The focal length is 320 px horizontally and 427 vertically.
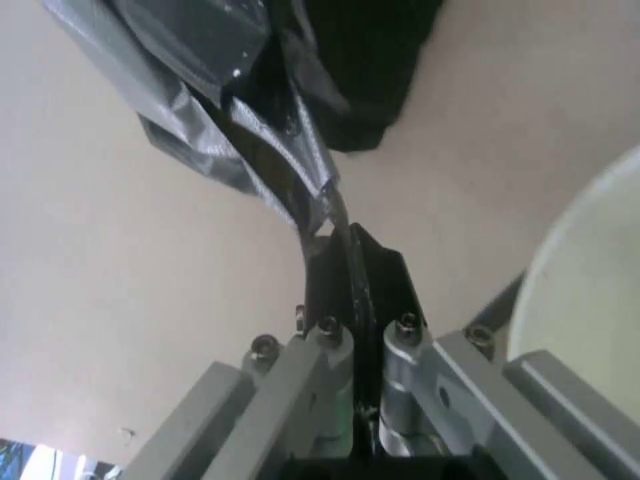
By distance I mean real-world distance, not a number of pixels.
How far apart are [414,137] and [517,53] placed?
137 millimetres

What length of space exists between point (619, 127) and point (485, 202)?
17.2 centimetres

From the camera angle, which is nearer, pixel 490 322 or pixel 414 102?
pixel 414 102

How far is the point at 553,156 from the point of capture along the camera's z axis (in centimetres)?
45.0

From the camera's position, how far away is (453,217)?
52.3 cm

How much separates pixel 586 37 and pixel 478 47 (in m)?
0.118

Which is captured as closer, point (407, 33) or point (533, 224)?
point (407, 33)

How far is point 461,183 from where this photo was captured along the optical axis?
1.595 feet

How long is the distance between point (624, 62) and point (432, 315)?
0.417 metres

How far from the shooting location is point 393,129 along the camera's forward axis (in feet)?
1.452

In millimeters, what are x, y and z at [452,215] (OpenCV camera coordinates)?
(211, -30, 519)

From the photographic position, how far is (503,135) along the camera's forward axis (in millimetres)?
439

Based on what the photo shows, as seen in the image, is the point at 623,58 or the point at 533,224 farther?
the point at 533,224

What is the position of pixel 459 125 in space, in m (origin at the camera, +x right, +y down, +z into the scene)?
(0.186, -0.117, 0.434)

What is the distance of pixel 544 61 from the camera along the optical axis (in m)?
0.381

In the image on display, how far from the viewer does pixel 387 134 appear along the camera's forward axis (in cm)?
44.7

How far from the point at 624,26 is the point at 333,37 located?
0.326m

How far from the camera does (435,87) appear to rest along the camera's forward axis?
16.01 inches

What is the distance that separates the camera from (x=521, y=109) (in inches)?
16.42

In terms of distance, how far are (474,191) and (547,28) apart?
0.596 ft

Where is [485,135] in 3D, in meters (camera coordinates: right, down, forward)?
(0.226, -0.108, 0.440)
